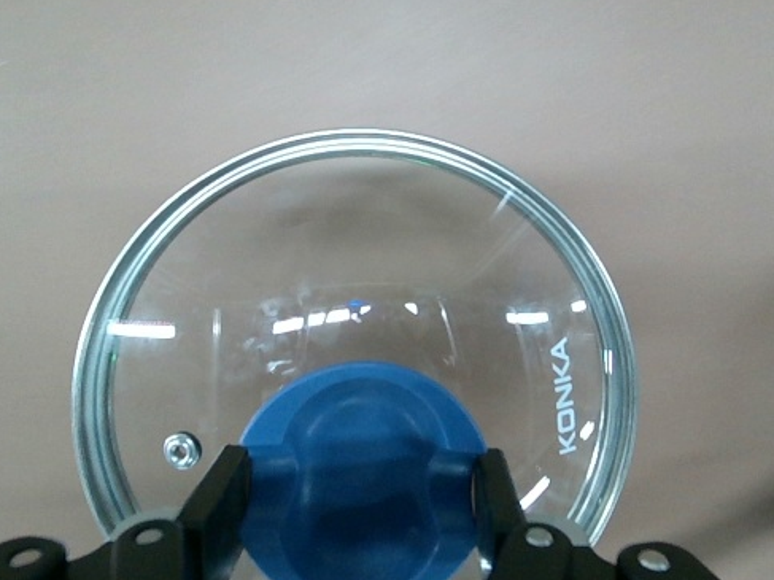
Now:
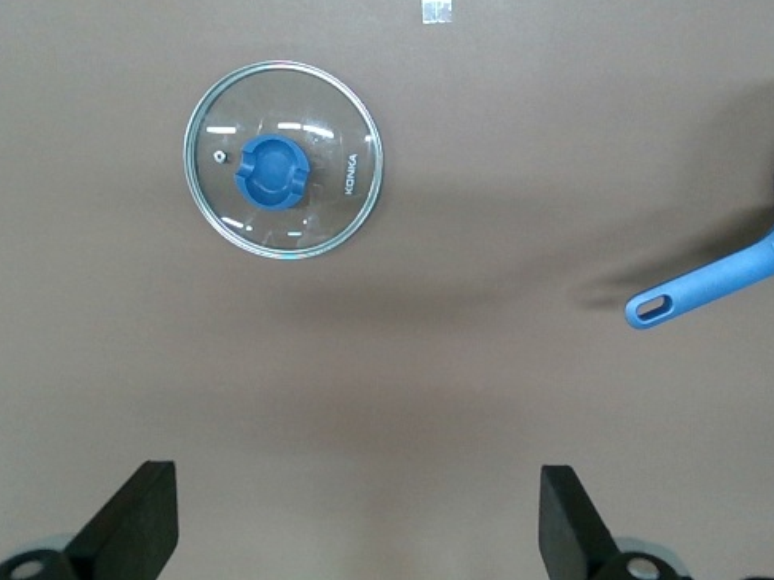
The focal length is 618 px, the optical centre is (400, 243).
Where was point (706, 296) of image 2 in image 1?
out of view
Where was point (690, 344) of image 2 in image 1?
out of view
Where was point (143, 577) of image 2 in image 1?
on the gripper
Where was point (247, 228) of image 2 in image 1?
hidden
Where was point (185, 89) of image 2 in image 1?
out of view
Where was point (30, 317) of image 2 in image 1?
out of view
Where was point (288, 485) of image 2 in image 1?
out of view
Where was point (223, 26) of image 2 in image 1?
out of view
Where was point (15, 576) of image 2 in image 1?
on the gripper
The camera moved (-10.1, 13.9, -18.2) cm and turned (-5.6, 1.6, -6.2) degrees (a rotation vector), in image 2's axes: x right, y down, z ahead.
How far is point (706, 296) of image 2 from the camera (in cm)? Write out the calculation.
Same point in image 1: out of view, so can't triangulate
Estimated depth ≈ 47.0 cm
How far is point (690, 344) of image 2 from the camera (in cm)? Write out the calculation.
Same point in image 1: out of view, so can't triangulate
Estimated depth ≈ 58.1 cm
